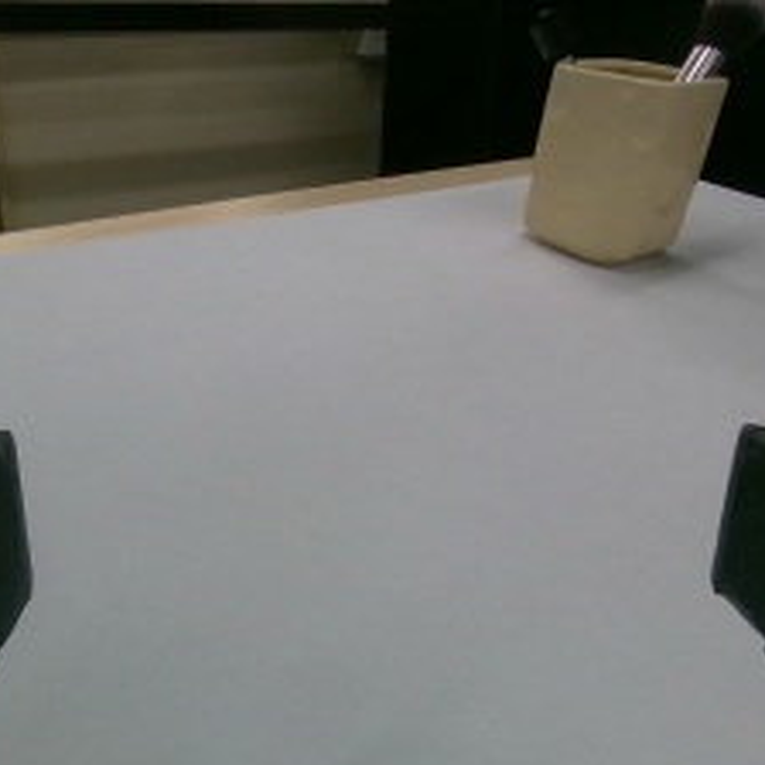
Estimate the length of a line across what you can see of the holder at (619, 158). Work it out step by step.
True size ≈ 9.8 cm
Edge pixels: (537, 138), (695, 181)
Apparent size = √((695 - 537)² + (181 - 138)²) = 164 px
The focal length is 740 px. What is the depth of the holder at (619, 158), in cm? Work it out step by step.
Depth = focal length · true size / apparent size = 740 · 9.8 / 164 = 44.2 cm
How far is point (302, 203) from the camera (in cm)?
58.5
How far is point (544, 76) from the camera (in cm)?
134.5
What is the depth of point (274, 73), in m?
1.67
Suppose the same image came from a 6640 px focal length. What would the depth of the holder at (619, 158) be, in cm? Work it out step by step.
Depth = focal length · true size / apparent size = 6640 · 9.8 / 164 = 396.8 cm
